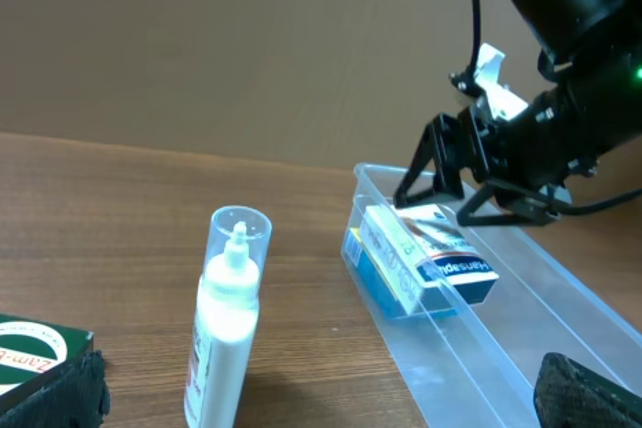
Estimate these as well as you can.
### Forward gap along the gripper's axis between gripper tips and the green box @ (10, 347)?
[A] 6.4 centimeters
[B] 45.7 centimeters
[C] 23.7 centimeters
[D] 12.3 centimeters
[D]

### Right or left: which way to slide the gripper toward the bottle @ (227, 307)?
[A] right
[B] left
[B]

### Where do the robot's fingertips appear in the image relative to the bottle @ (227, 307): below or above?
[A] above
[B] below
[B]

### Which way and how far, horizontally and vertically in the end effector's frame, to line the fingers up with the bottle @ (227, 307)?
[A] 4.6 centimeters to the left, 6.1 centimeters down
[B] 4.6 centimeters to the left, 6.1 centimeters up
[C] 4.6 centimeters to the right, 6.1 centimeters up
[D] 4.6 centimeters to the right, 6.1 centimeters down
[A]

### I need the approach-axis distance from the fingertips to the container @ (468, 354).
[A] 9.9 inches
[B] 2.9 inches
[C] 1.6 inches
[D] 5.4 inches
[D]

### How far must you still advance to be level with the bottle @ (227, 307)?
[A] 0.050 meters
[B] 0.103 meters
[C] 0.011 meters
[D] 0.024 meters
[B]

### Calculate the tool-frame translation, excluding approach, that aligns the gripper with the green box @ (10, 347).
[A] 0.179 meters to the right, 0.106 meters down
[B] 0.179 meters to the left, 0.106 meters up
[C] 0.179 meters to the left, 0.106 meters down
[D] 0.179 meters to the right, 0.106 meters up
[C]

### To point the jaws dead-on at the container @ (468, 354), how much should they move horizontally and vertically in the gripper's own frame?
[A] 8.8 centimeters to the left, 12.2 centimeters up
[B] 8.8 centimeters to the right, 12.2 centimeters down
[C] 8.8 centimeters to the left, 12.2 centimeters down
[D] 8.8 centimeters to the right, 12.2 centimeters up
[B]

